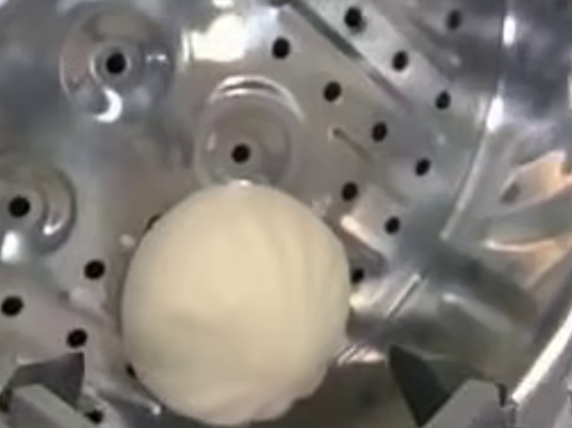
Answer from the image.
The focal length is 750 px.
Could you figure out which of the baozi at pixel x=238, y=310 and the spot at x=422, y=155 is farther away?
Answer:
The spot at x=422, y=155.
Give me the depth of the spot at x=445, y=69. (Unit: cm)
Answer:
27.0 cm.
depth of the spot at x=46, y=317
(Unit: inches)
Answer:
9.3 in.
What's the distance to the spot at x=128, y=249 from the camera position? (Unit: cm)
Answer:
23.5 cm.
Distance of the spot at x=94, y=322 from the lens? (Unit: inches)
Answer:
10.0 in.
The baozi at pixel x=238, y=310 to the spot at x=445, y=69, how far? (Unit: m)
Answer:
0.113 m.
